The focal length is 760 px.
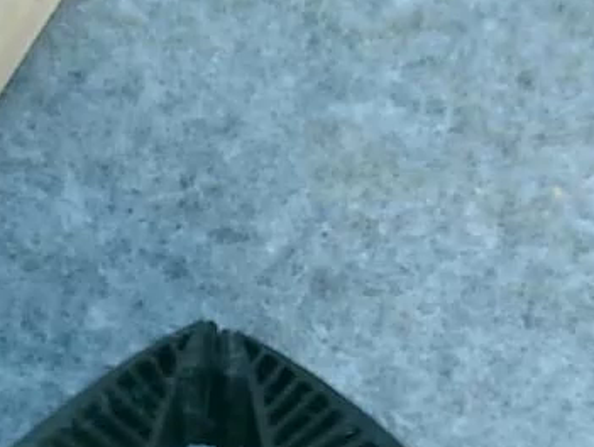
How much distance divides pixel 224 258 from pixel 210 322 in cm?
1.3

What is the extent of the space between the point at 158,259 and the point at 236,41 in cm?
4.3

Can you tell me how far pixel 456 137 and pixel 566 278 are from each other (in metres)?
0.032

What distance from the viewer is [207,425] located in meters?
0.112

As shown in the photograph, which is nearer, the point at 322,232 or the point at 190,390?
the point at 190,390

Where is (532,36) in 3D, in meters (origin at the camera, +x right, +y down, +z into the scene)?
(0.045, -0.036, 0.146)

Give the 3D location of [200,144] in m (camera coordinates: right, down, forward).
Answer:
(-0.018, -0.015, 0.139)

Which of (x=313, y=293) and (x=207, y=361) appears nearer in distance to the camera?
(x=207, y=361)

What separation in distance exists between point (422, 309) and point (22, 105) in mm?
82

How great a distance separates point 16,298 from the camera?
13.4cm

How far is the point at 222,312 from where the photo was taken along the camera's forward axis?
0.136 meters

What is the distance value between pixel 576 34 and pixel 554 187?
3.0 centimetres

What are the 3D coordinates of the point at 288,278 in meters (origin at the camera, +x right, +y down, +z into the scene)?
(-0.002, 0.010, 0.138)

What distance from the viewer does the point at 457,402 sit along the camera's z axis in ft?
0.450

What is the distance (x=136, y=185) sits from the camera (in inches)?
5.43

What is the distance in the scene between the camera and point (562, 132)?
0.474 ft

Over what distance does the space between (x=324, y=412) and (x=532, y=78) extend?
0.080 meters

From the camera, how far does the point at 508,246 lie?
14.1 cm

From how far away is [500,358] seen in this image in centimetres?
13.9

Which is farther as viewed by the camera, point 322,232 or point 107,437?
point 322,232

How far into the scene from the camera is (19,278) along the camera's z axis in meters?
0.135
